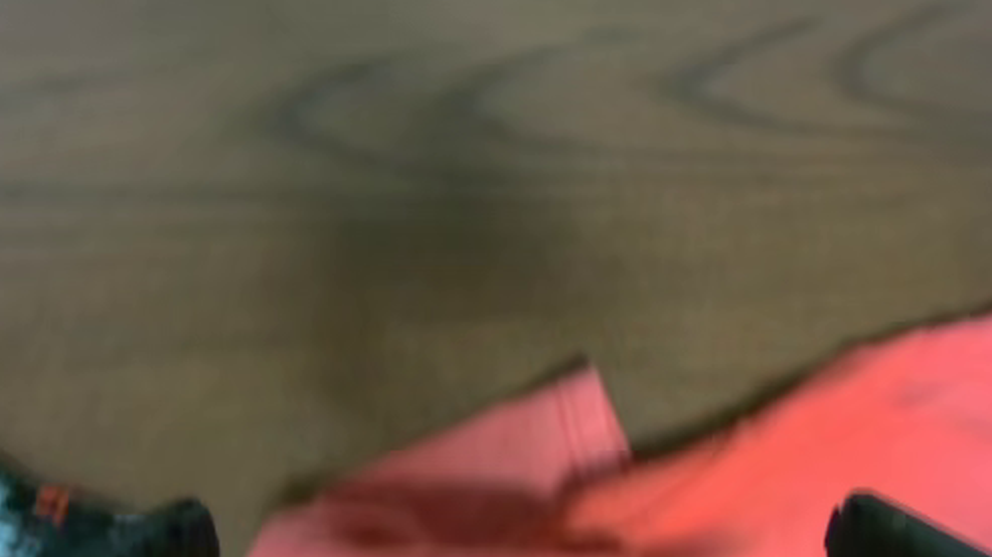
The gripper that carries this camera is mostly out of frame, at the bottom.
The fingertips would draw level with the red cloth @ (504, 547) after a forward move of 113 mm.
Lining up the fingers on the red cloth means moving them 7 mm left and 125 mm down.
